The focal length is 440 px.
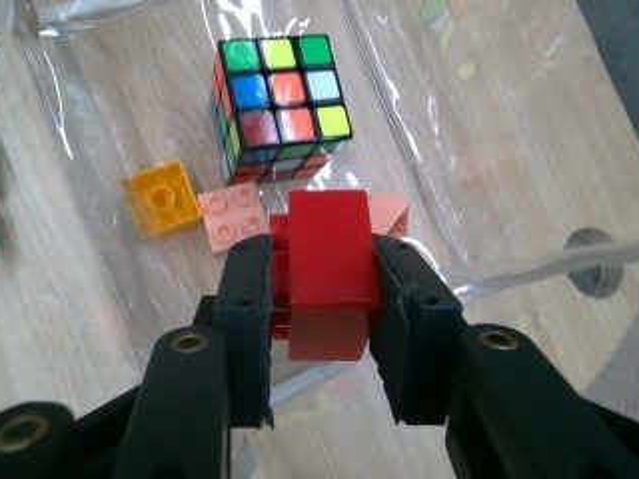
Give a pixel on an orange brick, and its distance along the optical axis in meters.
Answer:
(158, 196), 0.216 meters

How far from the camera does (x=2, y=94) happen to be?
8.53 inches

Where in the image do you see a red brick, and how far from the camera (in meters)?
(330,262), 0.095 meters

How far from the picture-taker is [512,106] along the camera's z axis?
1.033 ft

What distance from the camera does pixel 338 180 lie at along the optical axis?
267 mm

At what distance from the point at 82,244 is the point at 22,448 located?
0.19 m

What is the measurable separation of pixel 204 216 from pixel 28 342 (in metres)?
0.11

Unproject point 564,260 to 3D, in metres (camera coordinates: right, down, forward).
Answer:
(0.164, 0.014, 0.308)

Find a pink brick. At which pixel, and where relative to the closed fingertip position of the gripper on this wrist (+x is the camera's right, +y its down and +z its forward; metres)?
(234,218), offset (-0.044, -0.018, 0.113)

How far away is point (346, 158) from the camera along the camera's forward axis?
271 millimetres

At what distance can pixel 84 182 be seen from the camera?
0.22 meters

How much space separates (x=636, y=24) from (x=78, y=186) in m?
1.61

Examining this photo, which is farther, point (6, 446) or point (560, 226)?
point (560, 226)

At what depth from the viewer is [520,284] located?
28.7 cm

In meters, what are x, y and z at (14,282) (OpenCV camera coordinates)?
(-0.153, 0.022, 0.205)

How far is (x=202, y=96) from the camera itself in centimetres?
24.9

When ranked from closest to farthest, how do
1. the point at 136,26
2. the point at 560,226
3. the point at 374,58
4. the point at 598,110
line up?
the point at 136,26 < the point at 374,58 < the point at 560,226 < the point at 598,110

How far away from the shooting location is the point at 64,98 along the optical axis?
0.23 m

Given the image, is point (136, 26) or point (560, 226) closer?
point (136, 26)

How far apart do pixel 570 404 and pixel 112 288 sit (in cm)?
21.4
